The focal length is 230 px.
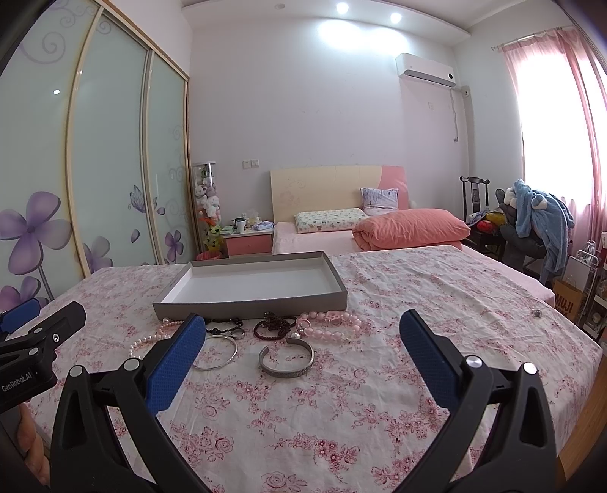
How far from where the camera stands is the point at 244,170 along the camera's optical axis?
91.47 inches

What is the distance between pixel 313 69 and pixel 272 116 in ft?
2.438

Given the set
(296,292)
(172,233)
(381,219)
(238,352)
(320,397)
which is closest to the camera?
(320,397)

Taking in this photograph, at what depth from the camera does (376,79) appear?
2.126 metres

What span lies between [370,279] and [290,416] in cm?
33.2

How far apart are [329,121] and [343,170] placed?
56.9 cm

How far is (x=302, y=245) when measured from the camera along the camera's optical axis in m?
1.712

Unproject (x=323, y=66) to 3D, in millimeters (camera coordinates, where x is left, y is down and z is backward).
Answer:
(-232, -2021, -2049)

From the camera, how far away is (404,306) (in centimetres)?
35.5

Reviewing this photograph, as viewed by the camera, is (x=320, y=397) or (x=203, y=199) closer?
(x=320, y=397)

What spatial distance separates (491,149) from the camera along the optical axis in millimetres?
2009

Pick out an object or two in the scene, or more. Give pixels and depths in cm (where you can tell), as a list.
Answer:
- shallow grey tray (250, 305): 34.3 cm
- silver cuff (286, 360): 26.2 cm
- pink chunky bead bracelet (330, 326)
- thin silver bangle (214, 351)

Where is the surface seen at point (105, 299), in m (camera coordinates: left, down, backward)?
(0.465, 0.126, -0.394)

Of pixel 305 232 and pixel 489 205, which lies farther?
pixel 489 205

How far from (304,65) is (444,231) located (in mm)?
2235

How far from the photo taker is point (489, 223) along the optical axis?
1745mm

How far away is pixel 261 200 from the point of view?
242.6 cm

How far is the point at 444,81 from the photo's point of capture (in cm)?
204.7
